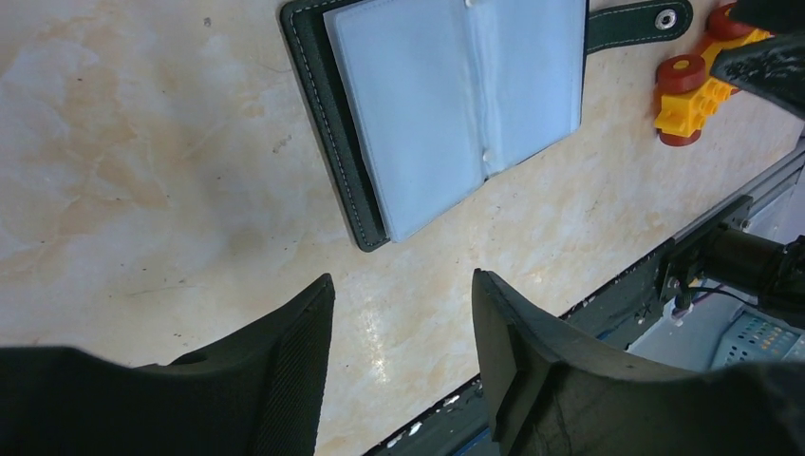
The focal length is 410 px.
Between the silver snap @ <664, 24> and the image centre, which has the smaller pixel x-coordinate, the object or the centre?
the centre
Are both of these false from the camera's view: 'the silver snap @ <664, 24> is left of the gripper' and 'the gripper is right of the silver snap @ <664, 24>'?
yes
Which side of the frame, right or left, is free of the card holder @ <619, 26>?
left
